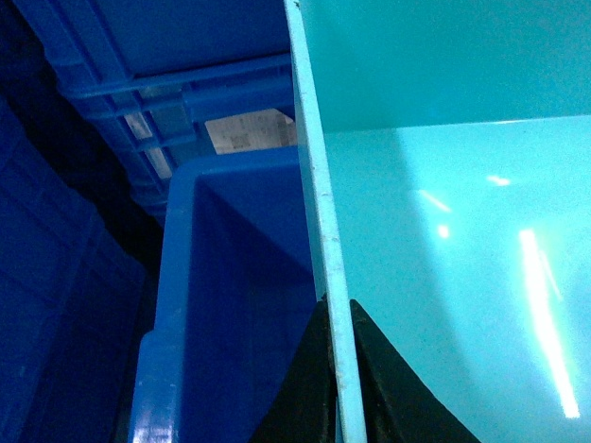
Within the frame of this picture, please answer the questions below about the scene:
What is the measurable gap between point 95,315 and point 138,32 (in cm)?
32.5

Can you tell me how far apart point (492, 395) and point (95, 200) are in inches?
19.54

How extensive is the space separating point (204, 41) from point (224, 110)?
0.206 ft

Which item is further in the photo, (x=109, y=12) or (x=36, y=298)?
(x=36, y=298)

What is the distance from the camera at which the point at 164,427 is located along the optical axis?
0.162m

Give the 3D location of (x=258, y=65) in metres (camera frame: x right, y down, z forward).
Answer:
(-0.034, -0.144, 0.355)

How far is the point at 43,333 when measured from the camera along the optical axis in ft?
1.239

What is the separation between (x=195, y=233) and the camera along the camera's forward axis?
0.748ft

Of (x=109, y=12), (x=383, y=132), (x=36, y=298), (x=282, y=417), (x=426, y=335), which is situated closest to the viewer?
(x=282, y=417)

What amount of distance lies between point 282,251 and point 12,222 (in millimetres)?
250

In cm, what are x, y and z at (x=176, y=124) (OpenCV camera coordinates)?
(-12.2, -10.0, 39.5)

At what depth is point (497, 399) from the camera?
0.497 ft

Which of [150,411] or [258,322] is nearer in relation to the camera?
[150,411]

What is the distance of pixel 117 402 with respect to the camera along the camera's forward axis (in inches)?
19.41

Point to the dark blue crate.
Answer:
[228,304]

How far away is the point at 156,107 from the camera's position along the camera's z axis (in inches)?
14.66

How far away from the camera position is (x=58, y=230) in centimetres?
41.2

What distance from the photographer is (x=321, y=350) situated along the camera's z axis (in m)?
0.075
